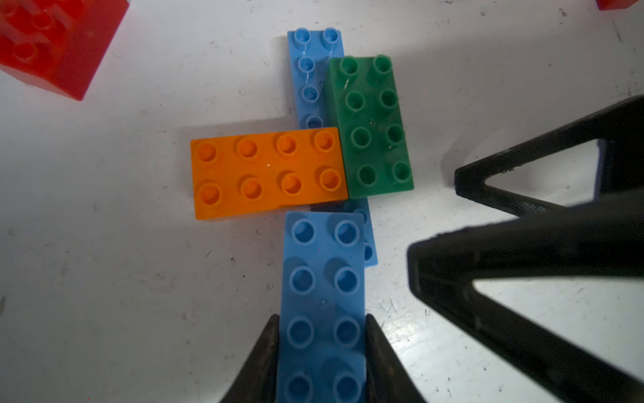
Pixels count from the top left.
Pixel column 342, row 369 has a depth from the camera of 7.6 centimetres.
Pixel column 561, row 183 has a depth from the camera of 16.2 centimetres.
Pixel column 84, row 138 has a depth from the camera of 12.2 centimetres.
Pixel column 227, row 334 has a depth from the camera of 11.9 centimetres.
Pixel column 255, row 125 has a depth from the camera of 13.6 centimetres.
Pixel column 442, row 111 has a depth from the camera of 15.6 centimetres.
